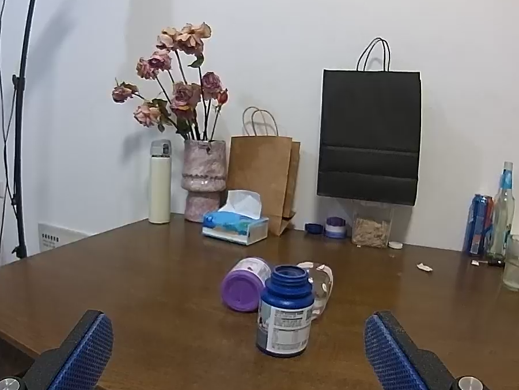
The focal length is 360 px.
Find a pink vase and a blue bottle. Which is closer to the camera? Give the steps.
Pink vase: at (204, 159), depth ≈ 98.9 cm
Blue bottle: at (284, 315), depth ≈ 37.3 cm
Depths: 37.3 < 98.9
Answer: blue bottle
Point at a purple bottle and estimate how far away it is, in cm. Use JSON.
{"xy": [242, 287], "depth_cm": 48.9}
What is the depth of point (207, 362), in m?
0.37
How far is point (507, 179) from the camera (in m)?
0.75
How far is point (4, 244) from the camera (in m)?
1.64
